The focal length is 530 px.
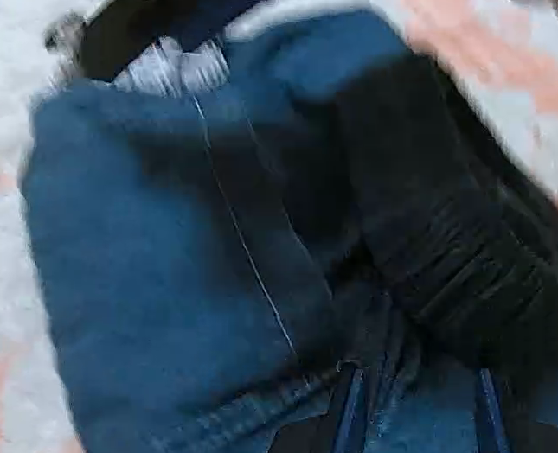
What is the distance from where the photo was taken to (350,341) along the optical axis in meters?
0.132

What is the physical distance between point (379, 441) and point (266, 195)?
0.072m

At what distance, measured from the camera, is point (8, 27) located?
0.896 ft

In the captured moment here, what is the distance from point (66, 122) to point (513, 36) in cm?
26.3

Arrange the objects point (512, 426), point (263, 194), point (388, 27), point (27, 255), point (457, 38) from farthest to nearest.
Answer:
point (457, 38) > point (388, 27) > point (27, 255) > point (263, 194) > point (512, 426)

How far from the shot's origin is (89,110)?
17.3cm

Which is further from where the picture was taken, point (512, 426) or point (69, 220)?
point (69, 220)

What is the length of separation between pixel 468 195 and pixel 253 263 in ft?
0.193

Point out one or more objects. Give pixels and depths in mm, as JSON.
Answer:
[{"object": "pants", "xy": [177, 241], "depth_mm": 145}, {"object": "bunched elastic waistband", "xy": [463, 241], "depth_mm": 130}]

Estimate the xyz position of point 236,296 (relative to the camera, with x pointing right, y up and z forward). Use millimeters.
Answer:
(-11, -18, 135)

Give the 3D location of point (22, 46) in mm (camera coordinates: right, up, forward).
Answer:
(-148, 99, 263)

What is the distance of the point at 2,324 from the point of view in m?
0.166

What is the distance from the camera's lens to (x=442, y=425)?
0.129 m

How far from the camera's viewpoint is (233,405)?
0.416 ft

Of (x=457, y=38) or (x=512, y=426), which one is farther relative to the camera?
(x=457, y=38)

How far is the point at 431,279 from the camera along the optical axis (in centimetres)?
13.1

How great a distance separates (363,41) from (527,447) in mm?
199

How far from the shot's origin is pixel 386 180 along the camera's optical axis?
5.73 inches
